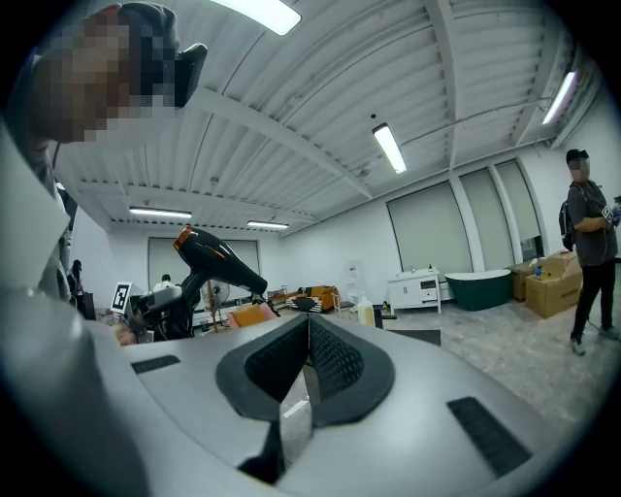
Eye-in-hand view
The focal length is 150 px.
- How far is pixel (x=342, y=312) from me, looking through this camera (centimetres)? Round it.
- 328cm.
- how far away is pixel (x=186, y=287) from pixel (x=395, y=248)
Give it in centimetres. Round it.
- 360cm.
- How far away from the viewer does pixel (x=270, y=246) sit (centimetres)? Round it.
- 522cm.
- depth from camera for pixel (x=357, y=138)
Give it in centimetres. Round it.
- 171cm.
- Which is nearer to us in this shot, pixel (x=186, y=287) or pixel (x=367, y=284)?
- Pixel (x=186, y=287).
